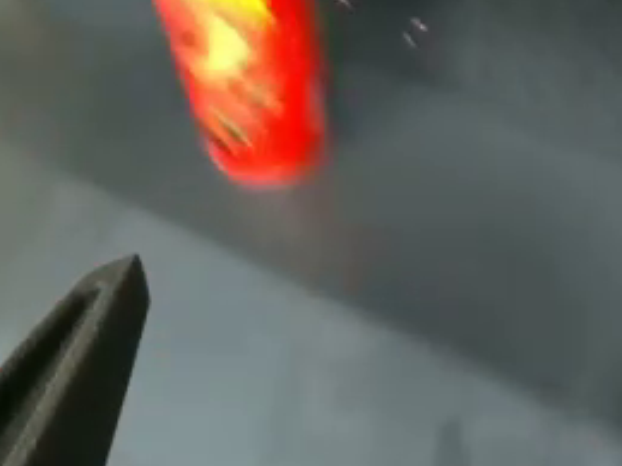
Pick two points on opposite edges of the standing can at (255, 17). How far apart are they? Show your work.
True size ≈ 6.8 cm
Opposite edges: (169, 38), (312, 4)
Apparent size = sqrt((312 - 169)^2 + (38 - 4)^2) = 147 px
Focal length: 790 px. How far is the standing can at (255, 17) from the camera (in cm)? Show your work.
Depth = focal length * true size / apparent size = 790 * 6.8 / 147 = 36.5 cm
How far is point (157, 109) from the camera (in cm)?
47.1
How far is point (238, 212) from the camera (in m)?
0.433
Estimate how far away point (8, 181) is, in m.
0.446
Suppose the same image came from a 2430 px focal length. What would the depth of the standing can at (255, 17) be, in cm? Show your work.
Depth = focal length * true size / apparent size = 2430 * 6.8 / 147 = 112.4 cm
